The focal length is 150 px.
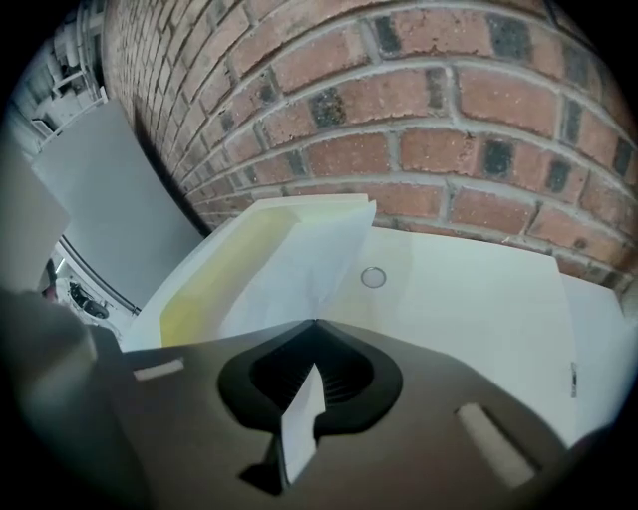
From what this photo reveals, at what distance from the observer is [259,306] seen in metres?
0.180

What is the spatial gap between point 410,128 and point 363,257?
15.7 cm

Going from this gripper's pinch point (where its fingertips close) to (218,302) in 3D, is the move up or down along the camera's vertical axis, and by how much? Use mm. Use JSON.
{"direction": "down", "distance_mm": 28}

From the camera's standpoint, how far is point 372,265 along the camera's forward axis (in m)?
0.181

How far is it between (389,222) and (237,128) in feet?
0.974

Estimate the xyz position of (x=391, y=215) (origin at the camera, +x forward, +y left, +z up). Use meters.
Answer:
(0.197, -0.103, 0.048)

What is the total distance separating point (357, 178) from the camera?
0.183 m

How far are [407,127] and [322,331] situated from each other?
7.79 inches

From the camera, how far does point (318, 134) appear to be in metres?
0.161

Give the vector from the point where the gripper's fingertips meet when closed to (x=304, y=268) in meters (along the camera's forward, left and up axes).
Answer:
(0.094, 0.012, 0.028)

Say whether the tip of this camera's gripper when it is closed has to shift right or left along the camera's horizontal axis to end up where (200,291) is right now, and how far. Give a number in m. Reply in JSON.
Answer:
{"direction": "left", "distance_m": 0.178}

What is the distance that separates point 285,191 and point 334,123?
0.497 ft

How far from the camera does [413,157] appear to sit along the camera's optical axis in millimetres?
130

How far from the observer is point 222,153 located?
0.262 metres

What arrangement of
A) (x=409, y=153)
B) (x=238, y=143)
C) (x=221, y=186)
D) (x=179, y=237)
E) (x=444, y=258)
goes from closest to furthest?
(x=409, y=153) → (x=444, y=258) → (x=238, y=143) → (x=221, y=186) → (x=179, y=237)

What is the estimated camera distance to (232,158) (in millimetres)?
262

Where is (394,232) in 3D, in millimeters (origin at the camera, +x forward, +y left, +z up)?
(204, -111, 25)

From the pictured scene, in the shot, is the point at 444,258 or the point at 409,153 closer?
the point at 409,153

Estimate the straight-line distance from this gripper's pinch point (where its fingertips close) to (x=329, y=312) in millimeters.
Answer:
56

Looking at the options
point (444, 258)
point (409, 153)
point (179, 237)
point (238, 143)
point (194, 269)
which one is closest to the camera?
point (409, 153)

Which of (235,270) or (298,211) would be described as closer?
(235,270)

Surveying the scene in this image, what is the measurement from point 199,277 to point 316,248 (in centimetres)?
19.2

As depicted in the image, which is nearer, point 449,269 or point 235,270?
point 449,269

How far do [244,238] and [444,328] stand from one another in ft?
0.991

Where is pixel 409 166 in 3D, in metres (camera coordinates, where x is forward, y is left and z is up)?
(0.139, -0.101, 0.092)

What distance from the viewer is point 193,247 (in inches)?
25.82

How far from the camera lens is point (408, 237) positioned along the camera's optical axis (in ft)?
0.623
